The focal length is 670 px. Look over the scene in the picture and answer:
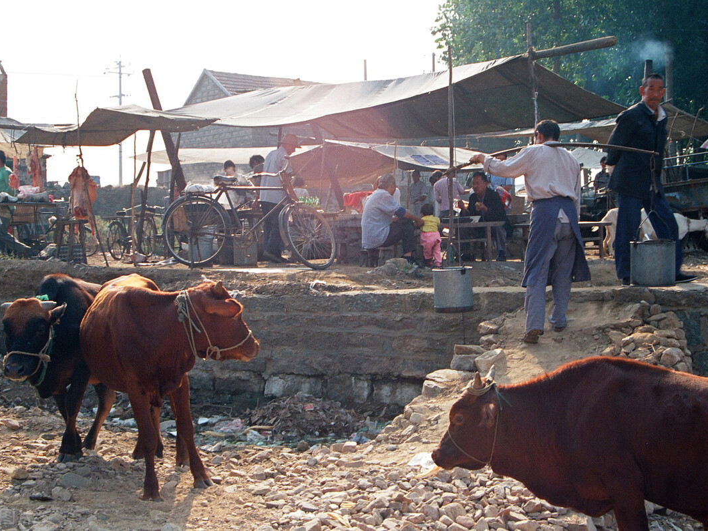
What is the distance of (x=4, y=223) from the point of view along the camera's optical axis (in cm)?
1067

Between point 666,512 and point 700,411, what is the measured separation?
5.18ft

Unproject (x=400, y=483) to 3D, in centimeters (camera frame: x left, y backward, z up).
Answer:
(-29, -420, -137)

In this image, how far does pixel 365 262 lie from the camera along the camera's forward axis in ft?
31.5

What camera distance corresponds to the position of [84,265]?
31.2 ft

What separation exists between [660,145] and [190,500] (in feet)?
16.1

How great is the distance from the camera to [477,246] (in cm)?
979

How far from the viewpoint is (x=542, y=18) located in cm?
2193

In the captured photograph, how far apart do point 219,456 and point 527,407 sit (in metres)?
3.19

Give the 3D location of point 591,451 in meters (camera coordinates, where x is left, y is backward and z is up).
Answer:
(-1.03, -2.89, -0.81)

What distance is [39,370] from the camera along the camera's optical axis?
16.6 ft

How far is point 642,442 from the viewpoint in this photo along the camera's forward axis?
9.18 feet

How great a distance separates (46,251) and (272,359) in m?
5.91

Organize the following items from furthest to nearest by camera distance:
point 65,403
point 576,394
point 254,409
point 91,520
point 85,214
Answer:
point 85,214, point 254,409, point 65,403, point 91,520, point 576,394

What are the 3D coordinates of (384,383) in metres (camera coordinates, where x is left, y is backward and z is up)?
(-0.33, -7.16, -1.27)

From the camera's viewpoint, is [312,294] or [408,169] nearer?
[312,294]

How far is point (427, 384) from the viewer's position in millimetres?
5665

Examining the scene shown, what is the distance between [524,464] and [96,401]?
6221 millimetres

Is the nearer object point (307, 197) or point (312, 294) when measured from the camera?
point (312, 294)

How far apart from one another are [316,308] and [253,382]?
4.03ft

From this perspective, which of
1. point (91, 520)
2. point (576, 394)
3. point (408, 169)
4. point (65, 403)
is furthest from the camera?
point (408, 169)

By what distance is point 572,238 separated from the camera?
5.39 meters

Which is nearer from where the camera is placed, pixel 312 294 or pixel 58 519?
pixel 58 519
